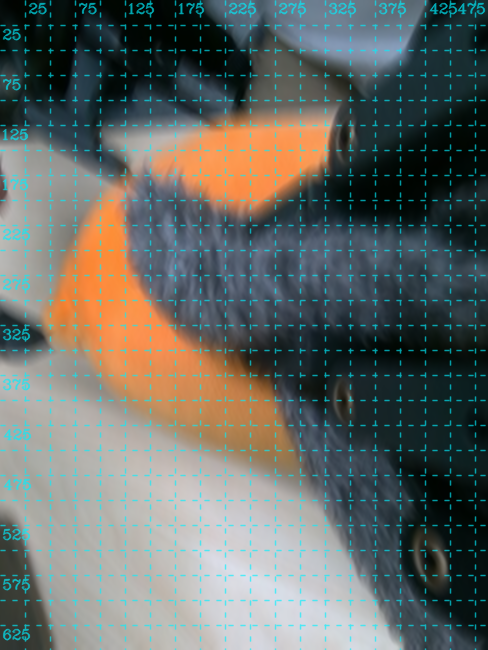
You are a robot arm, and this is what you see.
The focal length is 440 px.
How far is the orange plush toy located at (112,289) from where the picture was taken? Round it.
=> 12 cm
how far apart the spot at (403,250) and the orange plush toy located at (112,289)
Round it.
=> 8 cm
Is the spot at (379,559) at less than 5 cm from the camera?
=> No
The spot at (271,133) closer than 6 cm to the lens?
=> No
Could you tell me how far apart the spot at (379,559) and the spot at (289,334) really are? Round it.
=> 5 cm
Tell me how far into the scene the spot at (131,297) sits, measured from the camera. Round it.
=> 12 cm
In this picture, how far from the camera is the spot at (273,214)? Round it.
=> 9 cm
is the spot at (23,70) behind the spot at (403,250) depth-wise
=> Yes
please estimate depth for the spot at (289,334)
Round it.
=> 8 cm
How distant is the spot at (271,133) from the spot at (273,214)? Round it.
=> 6 cm
